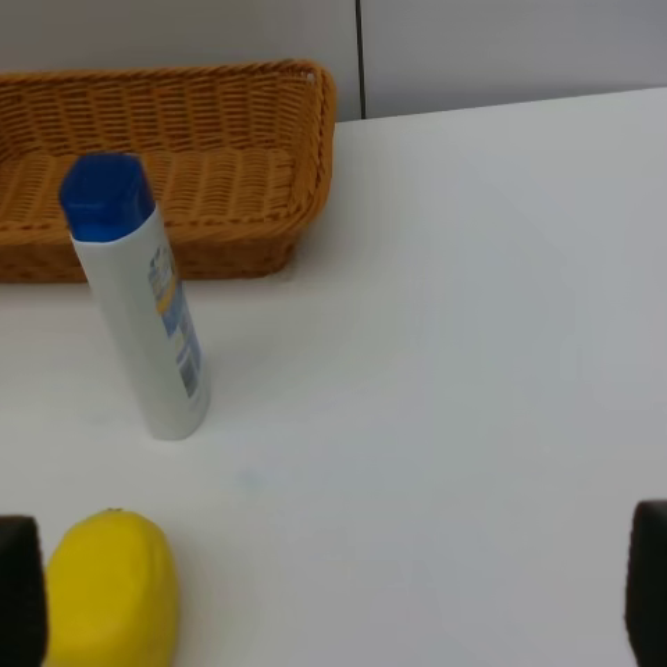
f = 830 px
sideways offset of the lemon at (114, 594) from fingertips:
84 millimeters left
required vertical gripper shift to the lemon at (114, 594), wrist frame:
161 millimeters down
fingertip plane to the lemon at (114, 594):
189 millimeters
